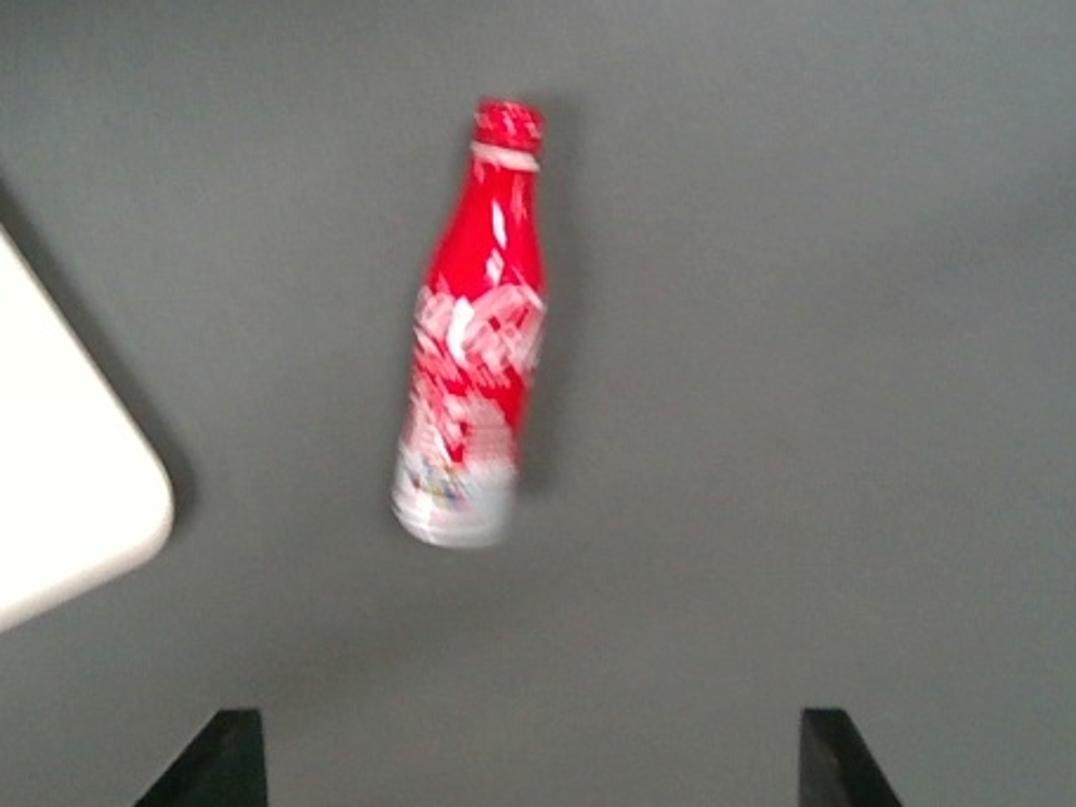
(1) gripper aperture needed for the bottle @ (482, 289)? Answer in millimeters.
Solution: Maybe 52 mm.
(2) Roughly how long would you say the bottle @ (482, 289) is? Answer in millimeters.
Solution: 188 mm.
